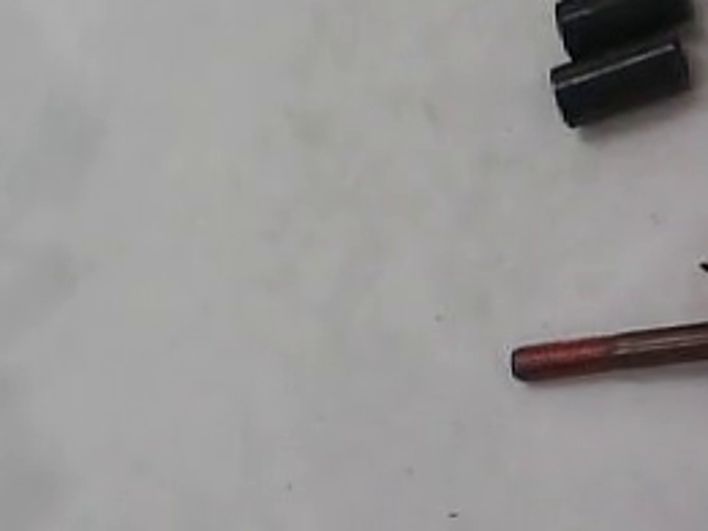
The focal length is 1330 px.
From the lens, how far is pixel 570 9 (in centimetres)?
36.5

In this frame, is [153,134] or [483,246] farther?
[153,134]

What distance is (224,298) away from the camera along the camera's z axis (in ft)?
1.356

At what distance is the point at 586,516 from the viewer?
348mm

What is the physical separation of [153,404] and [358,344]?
7.1 centimetres

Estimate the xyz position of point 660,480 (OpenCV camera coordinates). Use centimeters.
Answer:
(7.9, 5.6, 34.3)

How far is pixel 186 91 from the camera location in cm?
44.2

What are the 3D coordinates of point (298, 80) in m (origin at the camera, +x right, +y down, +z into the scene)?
(-0.018, -0.058, 0.424)

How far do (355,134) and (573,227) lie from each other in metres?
0.077

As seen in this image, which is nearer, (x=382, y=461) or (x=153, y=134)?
(x=382, y=461)

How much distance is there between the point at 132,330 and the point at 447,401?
0.112 m

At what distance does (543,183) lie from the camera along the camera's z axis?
37.9cm

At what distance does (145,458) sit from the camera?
1.345 ft

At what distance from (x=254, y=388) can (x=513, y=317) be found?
8.3cm

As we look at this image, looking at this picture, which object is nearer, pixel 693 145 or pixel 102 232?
pixel 693 145

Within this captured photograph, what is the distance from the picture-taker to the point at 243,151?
1.396 ft

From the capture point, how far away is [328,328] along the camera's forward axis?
395 millimetres

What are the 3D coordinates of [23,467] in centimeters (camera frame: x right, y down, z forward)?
(-10.7, 6.5, 42.9)

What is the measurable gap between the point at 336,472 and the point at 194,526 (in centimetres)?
4.9

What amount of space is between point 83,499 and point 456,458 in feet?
0.409

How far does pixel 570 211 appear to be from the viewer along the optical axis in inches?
14.72
